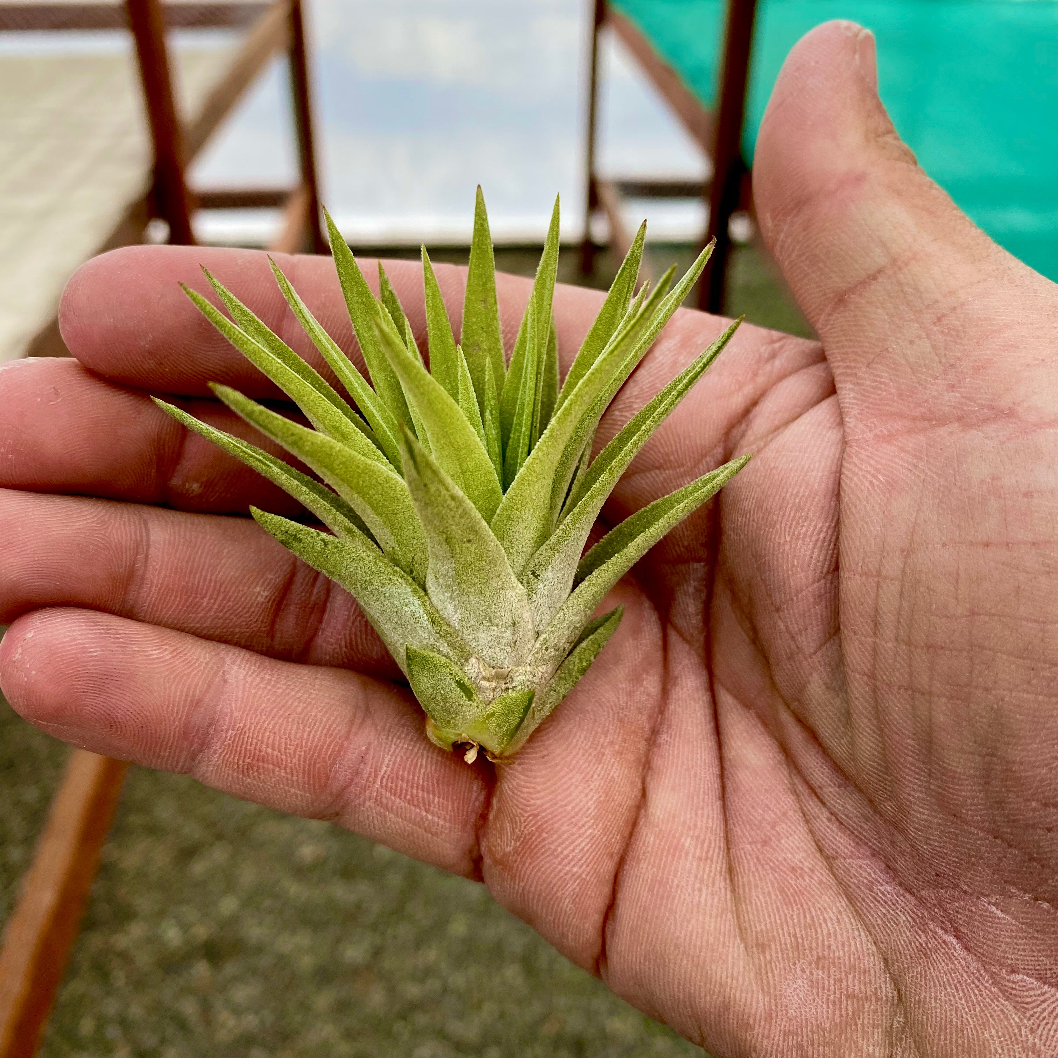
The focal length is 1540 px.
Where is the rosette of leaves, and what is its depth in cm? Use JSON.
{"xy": [466, 476], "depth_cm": 20.5}
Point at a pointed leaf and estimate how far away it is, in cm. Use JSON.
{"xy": [573, 432], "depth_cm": 20.6}
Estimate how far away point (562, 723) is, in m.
0.23
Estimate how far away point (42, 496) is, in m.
0.23
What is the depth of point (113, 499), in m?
0.24
